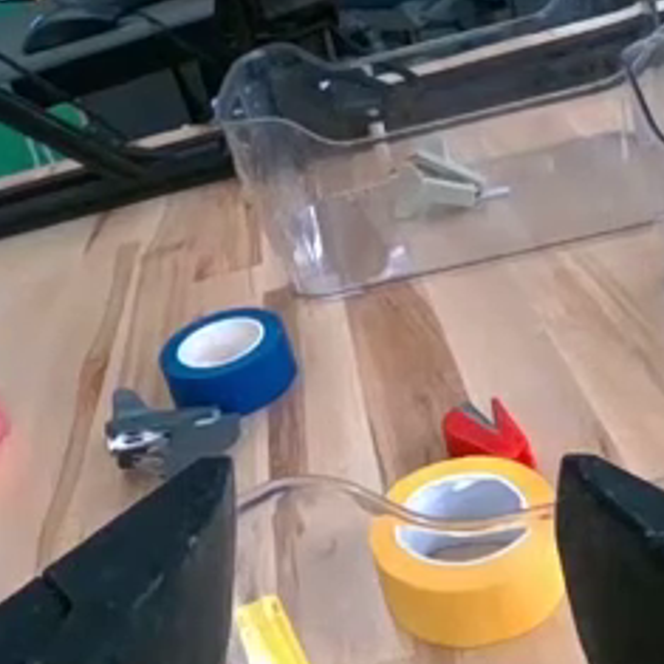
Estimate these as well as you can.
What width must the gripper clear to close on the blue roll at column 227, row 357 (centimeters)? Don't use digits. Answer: six centimetres
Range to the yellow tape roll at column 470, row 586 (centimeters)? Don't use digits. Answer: twenty-seven centimetres
